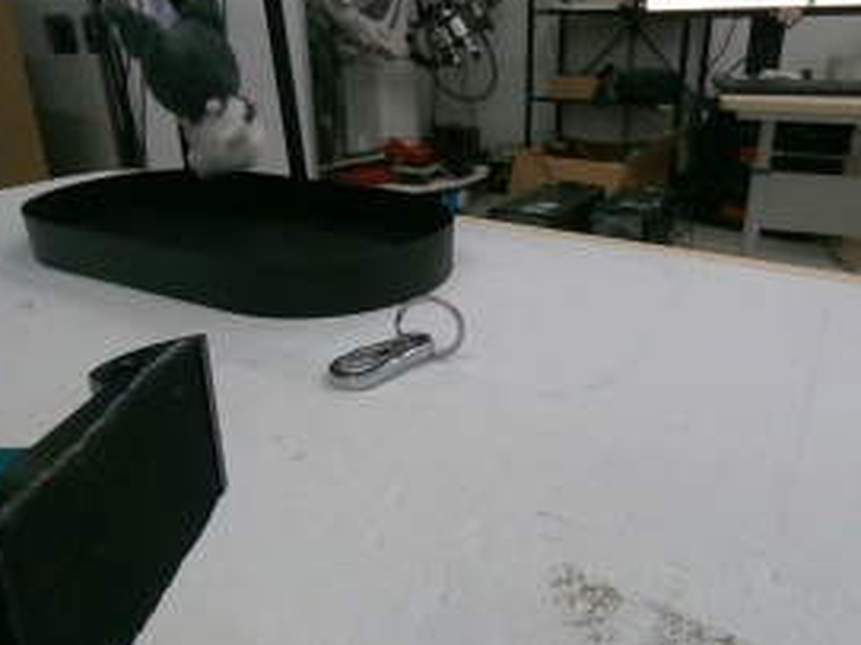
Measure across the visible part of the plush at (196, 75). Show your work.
Physical span ≈ 5.9 cm
Endpoints: (152, 92), (235, 61)
Apparent span = sqrt((235 - 152)^2 + (92 - 61)^2) = 89 px
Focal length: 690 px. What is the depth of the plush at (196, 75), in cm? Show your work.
Distance = focal length * physical span / apparent span = 690 * 5.9 / 89 = 45.7 cm
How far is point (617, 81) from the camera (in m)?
2.924
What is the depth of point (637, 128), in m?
3.103
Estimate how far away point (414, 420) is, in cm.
25.4
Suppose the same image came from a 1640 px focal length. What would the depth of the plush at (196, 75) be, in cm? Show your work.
Distance = focal length * physical span / apparent span = 1640 * 5.9 / 89 = 108.7 cm
